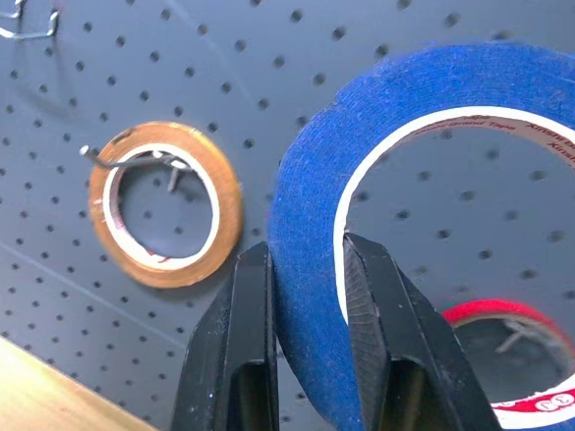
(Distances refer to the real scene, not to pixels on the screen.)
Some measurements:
The spot at column 258, row 313 to the spot at column 469, row 263, how far?
About 17.7 cm

How far does the spot at column 469, row 263 lie from the point of view of this shot?
About 21.3 cm

Between the spot at column 185, row 250 and the spot at column 487, row 106, what's the distance?
About 19.2 cm

The spot at column 405, row 68 vs the spot at column 51, row 418: is the first one farther from the camera?
No

